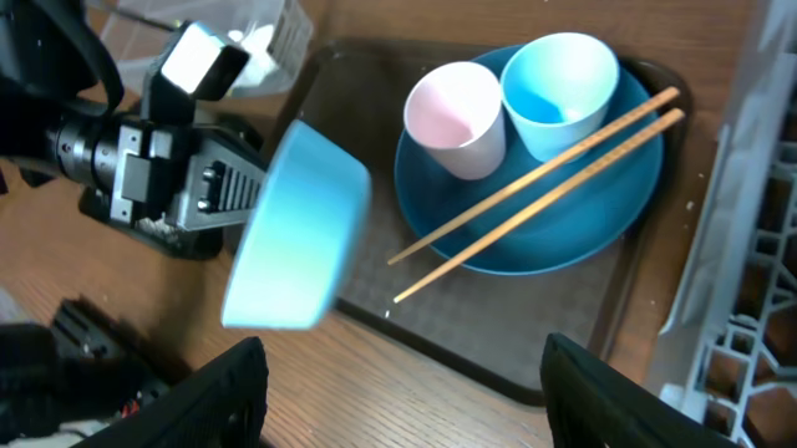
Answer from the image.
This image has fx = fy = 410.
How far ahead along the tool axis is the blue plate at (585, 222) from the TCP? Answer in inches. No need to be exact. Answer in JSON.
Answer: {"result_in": 9}
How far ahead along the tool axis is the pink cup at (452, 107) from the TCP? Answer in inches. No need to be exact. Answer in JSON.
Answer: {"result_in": 11}
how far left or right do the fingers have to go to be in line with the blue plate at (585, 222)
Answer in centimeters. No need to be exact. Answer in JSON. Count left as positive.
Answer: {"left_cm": -15}
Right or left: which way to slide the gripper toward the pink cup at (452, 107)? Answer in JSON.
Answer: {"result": "right"}
